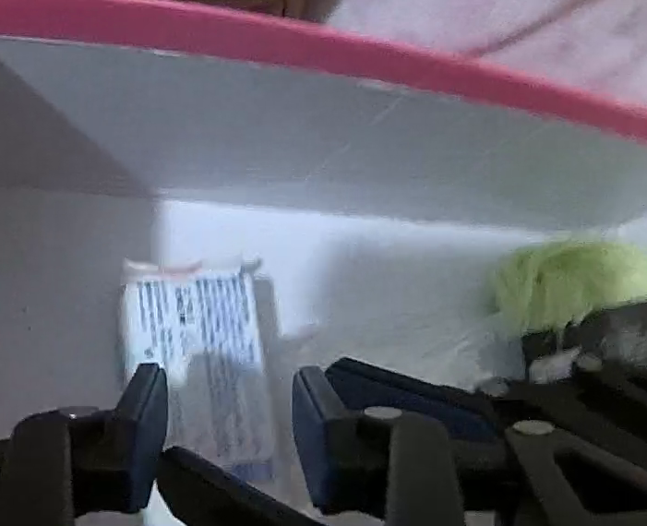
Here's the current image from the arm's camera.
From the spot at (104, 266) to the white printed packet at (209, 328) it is 43mm.
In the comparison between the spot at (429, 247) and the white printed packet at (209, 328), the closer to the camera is the white printed packet at (209, 328).
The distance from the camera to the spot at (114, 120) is 171mm.
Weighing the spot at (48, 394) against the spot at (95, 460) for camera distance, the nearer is the spot at (95, 460).
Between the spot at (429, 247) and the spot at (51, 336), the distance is 146mm.
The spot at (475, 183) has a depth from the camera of 232mm.
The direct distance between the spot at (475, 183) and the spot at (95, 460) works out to 168mm.
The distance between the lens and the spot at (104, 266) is 217mm.
